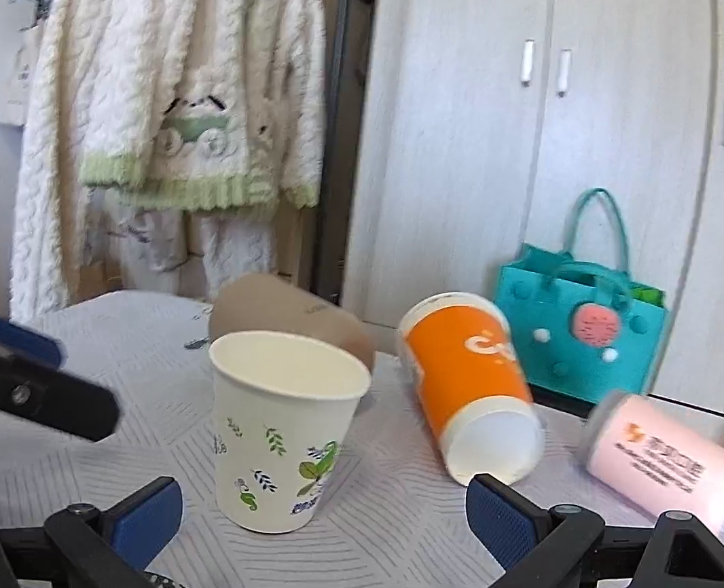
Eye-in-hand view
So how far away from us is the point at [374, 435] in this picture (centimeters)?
32.7
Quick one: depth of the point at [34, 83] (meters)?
0.778
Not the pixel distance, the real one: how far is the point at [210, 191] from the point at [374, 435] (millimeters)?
597
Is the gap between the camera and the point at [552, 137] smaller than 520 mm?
No
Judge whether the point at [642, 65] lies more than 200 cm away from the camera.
No
